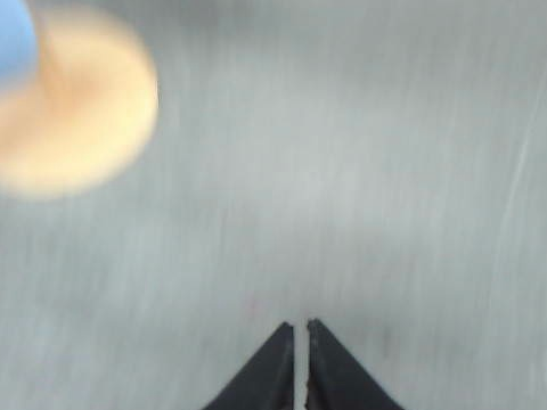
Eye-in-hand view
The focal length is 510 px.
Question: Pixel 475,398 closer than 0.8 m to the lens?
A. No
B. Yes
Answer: B. Yes

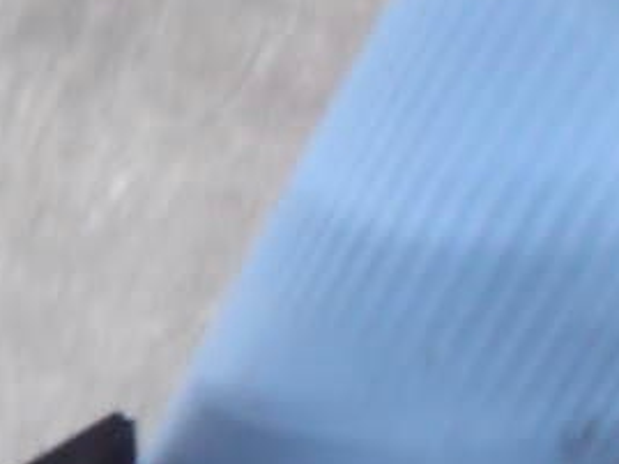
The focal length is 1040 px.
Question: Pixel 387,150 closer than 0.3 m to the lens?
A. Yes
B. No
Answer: A. Yes

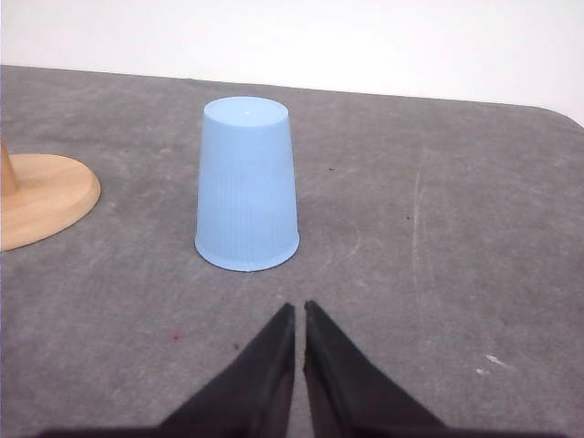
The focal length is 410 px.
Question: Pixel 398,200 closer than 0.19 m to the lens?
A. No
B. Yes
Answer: A. No

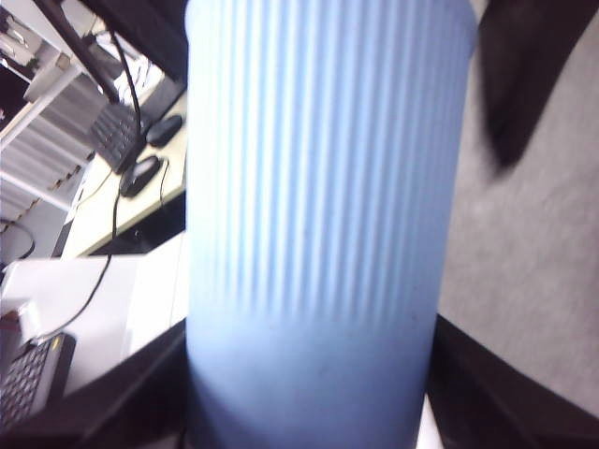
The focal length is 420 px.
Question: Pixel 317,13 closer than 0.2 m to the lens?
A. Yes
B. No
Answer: A. Yes

